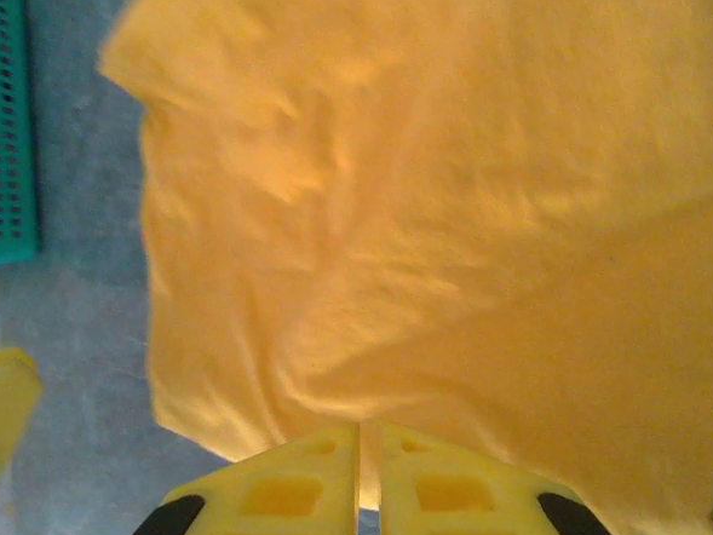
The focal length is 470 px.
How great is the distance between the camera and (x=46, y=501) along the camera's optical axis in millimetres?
470

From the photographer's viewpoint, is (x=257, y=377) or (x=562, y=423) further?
(x=257, y=377)

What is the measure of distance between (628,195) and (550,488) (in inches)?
3.28

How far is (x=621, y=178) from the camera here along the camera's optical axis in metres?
0.120

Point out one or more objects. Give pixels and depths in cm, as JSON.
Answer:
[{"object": "mustard-orange t-shirt", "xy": [459, 222], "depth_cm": 14.5}]

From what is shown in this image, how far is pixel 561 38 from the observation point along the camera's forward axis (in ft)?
0.423

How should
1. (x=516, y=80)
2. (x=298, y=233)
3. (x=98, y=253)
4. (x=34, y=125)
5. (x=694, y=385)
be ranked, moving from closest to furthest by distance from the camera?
(x=694, y=385)
(x=516, y=80)
(x=298, y=233)
(x=98, y=253)
(x=34, y=125)

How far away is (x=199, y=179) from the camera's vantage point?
0.807 feet

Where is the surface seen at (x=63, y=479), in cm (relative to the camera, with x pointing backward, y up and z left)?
(-43.3, -19.3, 26.7)

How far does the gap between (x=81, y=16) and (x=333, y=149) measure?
0.287 metres

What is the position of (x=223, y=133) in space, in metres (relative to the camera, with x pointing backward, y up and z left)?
(-0.233, 0.066, 0.065)

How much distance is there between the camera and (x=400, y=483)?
6.9 centimetres

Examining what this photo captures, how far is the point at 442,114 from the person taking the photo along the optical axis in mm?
147

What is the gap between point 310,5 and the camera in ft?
0.608

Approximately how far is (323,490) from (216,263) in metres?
0.184

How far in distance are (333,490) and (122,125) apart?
31.7 cm

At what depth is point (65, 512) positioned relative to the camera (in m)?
0.436

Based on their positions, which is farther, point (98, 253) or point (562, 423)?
point (98, 253)
